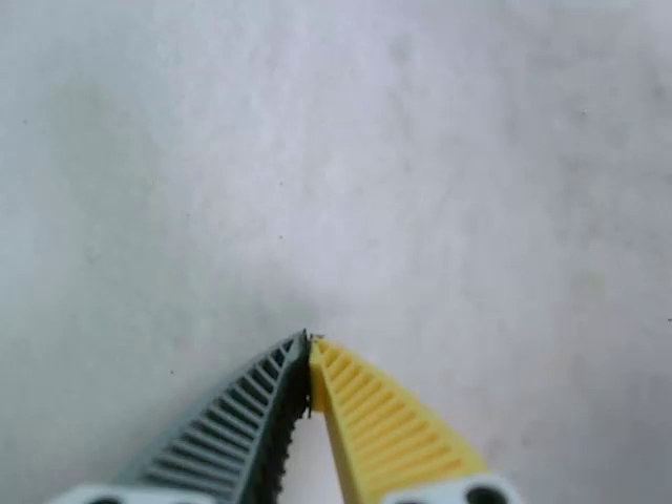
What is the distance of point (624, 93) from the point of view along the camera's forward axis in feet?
0.50

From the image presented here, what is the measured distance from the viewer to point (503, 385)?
0.450 feet

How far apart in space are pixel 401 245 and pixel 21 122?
13.7cm

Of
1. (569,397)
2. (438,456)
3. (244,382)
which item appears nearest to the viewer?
(438,456)

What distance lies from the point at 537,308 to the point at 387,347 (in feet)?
0.15

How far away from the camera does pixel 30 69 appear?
0.17 metres

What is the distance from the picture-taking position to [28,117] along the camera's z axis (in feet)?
0.54

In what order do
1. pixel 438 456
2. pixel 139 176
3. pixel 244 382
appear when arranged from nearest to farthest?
1. pixel 438 456
2. pixel 244 382
3. pixel 139 176

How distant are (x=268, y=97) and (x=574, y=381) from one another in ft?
0.43

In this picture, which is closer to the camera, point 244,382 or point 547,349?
point 244,382

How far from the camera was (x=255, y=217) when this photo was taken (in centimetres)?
15.2

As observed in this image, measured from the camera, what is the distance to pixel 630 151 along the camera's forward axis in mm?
149

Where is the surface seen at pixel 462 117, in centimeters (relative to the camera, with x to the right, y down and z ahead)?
(4.1, -4.4, 15.5)

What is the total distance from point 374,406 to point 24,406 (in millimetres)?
113

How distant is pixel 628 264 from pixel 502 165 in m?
0.05

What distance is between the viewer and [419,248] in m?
0.15

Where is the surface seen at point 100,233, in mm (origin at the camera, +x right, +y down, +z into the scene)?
(-77, -6, 154)

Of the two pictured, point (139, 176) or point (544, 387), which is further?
point (139, 176)

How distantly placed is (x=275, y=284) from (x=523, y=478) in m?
0.09

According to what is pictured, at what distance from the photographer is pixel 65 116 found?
6.43 inches

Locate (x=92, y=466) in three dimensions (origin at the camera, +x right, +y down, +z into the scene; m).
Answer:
(-0.072, 0.063, 0.140)

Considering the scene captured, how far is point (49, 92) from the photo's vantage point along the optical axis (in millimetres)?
166
